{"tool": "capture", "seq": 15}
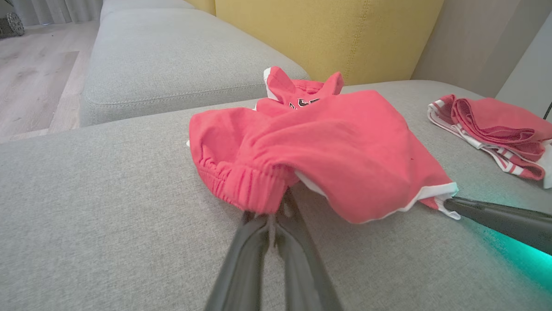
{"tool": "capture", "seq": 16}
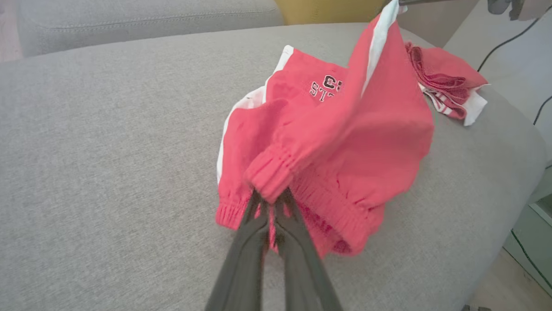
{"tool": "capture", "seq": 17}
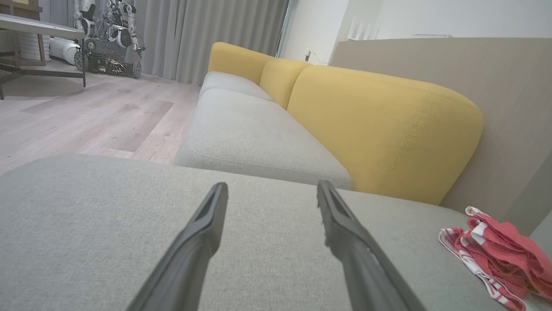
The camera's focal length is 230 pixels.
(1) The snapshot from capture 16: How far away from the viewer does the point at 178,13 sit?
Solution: It's about 45.5 cm away.
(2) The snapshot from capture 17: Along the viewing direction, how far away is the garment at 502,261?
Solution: Looks like 33.3 cm.
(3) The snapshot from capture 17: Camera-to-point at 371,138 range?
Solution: That's 77.5 cm.
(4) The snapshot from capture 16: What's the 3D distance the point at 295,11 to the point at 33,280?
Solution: They're about 72.2 cm apart.
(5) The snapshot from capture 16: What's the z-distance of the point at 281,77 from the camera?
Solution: Looks like 27.2 cm.
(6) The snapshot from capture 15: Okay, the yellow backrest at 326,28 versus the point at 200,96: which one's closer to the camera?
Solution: The point at 200,96 sits closer.
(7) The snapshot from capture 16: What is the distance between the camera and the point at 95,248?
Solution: 14.4 cm.
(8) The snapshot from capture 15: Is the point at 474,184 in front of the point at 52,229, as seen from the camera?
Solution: No
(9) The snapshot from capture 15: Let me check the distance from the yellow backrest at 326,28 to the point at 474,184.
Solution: roughly 51.6 cm
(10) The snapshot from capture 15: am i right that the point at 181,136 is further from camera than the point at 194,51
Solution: No
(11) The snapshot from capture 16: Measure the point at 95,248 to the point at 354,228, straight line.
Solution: Looks like 16.8 cm.
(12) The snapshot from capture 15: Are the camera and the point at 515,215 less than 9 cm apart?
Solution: No
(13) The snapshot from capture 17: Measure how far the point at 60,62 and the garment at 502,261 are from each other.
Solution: It comes to 378.1 cm.
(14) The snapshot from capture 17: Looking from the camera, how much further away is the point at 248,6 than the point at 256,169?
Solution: About 265.0 cm further away.
